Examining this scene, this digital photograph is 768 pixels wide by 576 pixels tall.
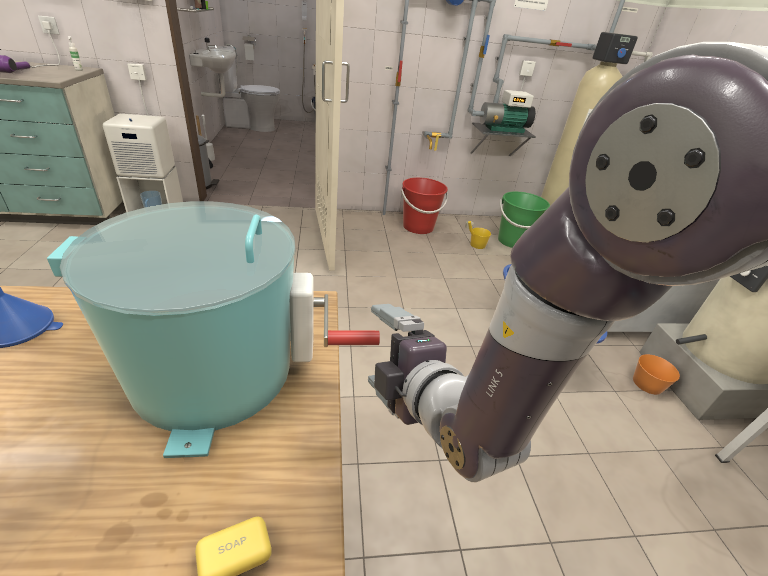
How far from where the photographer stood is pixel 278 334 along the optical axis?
23.72 inches

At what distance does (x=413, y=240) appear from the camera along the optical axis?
2.866 meters

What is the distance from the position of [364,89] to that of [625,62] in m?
1.620

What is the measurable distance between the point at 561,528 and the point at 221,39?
5.304m

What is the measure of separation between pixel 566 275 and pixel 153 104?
3096 millimetres

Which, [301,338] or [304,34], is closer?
[301,338]

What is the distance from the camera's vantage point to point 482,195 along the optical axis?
323.0cm

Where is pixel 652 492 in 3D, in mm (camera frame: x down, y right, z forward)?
(742, 974, 1476)

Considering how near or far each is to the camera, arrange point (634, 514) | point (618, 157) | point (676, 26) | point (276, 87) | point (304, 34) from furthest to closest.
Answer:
point (276, 87) → point (304, 34) → point (676, 26) → point (634, 514) → point (618, 157)

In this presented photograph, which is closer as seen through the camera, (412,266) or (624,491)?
(624,491)

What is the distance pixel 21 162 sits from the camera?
7.484ft

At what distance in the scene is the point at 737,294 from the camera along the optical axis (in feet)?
5.373

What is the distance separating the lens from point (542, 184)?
3.230 m

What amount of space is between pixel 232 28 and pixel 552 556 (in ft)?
17.792

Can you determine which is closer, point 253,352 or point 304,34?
point 253,352

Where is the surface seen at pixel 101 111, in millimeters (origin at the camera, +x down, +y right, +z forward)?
(-1068, -1710, 2463)

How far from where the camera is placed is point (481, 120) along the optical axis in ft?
9.052

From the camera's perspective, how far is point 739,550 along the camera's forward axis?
1.338m

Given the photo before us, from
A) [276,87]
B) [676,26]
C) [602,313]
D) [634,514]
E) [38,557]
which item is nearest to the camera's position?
[602,313]

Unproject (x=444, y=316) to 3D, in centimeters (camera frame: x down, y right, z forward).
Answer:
(15.4, 32.6, 219.6)

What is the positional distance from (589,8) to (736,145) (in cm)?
319.5

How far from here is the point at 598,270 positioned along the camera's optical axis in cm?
19.4

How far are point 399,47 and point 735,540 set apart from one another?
9.403ft
